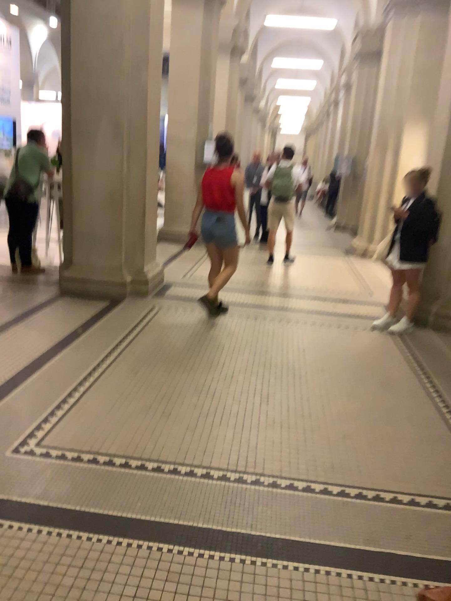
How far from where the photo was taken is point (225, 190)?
4.53 metres

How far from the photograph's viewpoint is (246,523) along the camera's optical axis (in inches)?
84.1

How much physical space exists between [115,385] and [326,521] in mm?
1650

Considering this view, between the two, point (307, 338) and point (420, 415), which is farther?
point (307, 338)

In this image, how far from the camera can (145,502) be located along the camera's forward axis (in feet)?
7.15

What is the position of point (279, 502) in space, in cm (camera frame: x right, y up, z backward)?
(25, -94, -226)

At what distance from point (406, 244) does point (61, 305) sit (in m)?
3.28

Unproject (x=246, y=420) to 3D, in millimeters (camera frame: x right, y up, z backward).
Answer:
(130, -744, -2959)

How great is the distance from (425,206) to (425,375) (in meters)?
1.57

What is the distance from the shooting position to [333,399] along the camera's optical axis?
3.30 meters

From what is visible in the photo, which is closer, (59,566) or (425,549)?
(59,566)

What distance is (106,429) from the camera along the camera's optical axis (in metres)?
2.73

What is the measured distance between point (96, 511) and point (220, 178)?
3.14 metres

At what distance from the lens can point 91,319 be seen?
450cm

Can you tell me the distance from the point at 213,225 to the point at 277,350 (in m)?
1.29

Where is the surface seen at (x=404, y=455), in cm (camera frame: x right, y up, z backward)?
(97, -87, -271)

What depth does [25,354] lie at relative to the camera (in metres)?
3.67

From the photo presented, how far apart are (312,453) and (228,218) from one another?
252cm

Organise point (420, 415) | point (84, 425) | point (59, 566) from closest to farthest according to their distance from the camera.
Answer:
point (59, 566), point (84, 425), point (420, 415)

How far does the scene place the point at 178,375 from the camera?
3.52 m

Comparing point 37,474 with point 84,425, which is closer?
point 37,474

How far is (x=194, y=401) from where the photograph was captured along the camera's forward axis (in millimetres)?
3154

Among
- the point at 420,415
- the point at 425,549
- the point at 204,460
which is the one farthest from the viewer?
the point at 420,415
